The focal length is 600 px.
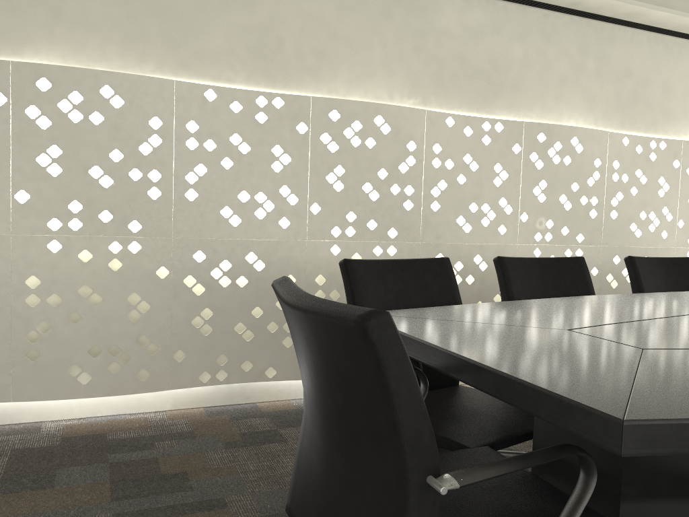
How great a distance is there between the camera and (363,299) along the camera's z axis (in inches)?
62.6

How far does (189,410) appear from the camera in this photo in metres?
2.62

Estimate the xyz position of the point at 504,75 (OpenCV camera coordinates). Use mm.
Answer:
(844, -965, 3153)

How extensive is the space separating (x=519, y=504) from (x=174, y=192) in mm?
1922

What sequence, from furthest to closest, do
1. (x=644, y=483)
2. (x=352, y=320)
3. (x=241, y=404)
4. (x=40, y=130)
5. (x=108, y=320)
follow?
(x=241, y=404) > (x=108, y=320) > (x=40, y=130) > (x=644, y=483) > (x=352, y=320)

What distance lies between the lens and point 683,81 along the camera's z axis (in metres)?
3.66

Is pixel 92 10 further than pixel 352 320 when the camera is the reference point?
Yes

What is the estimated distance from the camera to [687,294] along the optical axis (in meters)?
1.94

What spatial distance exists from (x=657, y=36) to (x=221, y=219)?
2.83m

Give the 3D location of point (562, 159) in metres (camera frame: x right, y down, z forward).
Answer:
(1.19, -0.54, 3.26)

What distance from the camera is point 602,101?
11.2 ft

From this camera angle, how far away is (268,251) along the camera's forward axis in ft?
8.71

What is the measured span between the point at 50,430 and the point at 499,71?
8.83 feet

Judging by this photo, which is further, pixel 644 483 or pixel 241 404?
pixel 241 404

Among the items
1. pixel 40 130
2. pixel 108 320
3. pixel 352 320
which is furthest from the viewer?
pixel 108 320

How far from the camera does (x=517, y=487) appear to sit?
1.07m

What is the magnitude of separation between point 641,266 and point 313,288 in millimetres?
1385

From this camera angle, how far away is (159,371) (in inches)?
99.3

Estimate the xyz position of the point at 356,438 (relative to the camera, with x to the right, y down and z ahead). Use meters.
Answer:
(0.02, 0.25, 0.83)

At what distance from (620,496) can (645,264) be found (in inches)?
63.6

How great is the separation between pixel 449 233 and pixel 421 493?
2.34 meters

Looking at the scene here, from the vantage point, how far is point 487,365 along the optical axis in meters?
0.87
